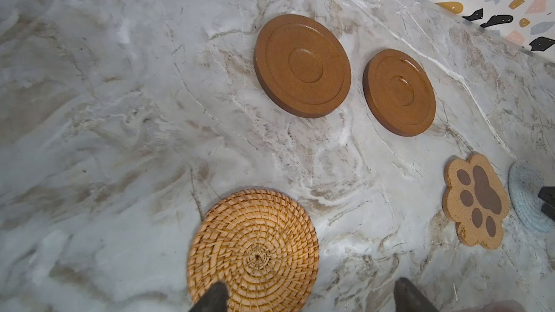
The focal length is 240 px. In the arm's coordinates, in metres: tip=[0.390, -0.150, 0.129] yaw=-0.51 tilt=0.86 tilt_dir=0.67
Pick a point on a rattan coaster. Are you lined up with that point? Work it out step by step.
Rattan coaster: at (254, 249)
Going straight down, the gripper lands at: (255, 265)
Error right in the picture ≈ -0.001 m
Error up in the picture ≈ 0.012 m
Picture right, in the arm's axes = (cos(yaw), sin(yaw)) = (cos(-0.51), sin(-0.51)) = (0.873, -0.488)
Picture up, in the arm's axes = (-sin(yaw), cos(yaw)) = (0.488, 0.873)
Move = error right × picture right + error up × picture up = -0.001 × (0.873, -0.488) + 0.012 × (0.488, 0.873) = (0.005, 0.011) m
New position = tip + move = (0.390, -0.150) + (0.005, 0.011) = (0.395, -0.139) m
Length of the move = √(0.005² + 0.011²) = 0.012 m
Lined up (within 0.02 m)? 0.012 < 0.02, so yes
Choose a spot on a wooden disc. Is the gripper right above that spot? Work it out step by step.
Wooden disc: at (303, 72)
Going straight down, the gripper lands at: (255, 265)
Error right in the picture ≈ 0.038 m
Error up in the picture ≈ 0.175 m
Picture right, in the arm's axes = (cos(yaw), sin(yaw)) = (cos(-0.51), sin(-0.51)) = (0.873, -0.488)
Picture up, in the arm's axes = (-sin(yaw), cos(yaw)) = (0.488, 0.873)
Move = error right × picture right + error up × picture up = 0.038 × (0.873, -0.488) + 0.175 × (0.488, 0.873) = (0.119, 0.134) m
New position = tip + move = (0.390, -0.150) + (0.119, 0.134) = (0.509, -0.016) m
Length of the move = √(0.119² + 0.134²) = 0.179 m
Lined up (within 0.02 m)? 0.179 ≥ 0.02, so no
